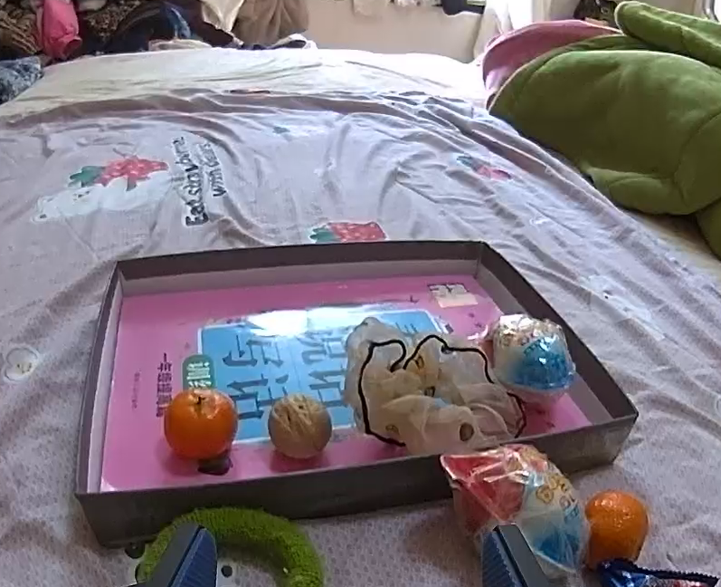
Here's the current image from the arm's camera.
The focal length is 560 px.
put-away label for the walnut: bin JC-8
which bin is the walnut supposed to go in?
bin JC-8

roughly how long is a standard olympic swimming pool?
an olympic swimming pool is about 50 metres long.

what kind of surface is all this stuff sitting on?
a bed with a patterned sheet

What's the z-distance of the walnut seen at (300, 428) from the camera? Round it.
It's roughly 27 centimetres from the lens.

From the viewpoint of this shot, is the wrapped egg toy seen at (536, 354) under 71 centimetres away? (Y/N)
Y

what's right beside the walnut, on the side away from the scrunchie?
a small orange fruit

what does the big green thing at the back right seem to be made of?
soft plush fabric

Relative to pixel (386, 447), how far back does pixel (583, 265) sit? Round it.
Approximately 23 centimetres.

